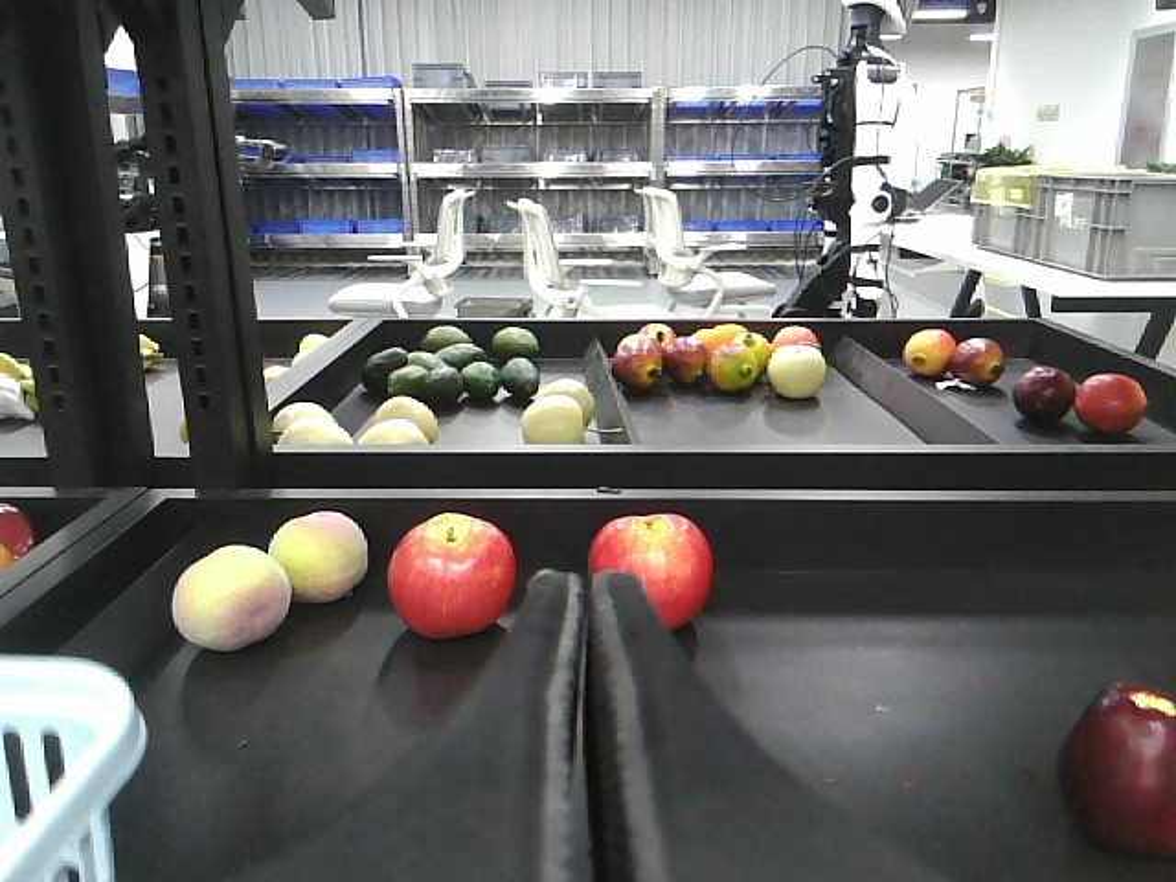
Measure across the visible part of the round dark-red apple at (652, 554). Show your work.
Physical size ~ 9.5 cm
Opposite edges: (608, 522), (707, 594)
Size in the image = sqrt((707 - 608)**2 + (594 - 522)**2) = 122 px
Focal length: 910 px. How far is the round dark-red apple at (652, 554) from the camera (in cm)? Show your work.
Depth = focal length * physical size / size in the image = 910 * 9.5 / 122 = 70.9 cm
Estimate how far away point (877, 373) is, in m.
1.358
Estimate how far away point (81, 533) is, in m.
0.742
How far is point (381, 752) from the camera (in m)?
0.578
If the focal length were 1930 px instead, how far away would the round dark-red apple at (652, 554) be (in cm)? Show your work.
Depth = focal length * physical size / size in the image = 1930 * 9.5 / 122 = 150.3 cm
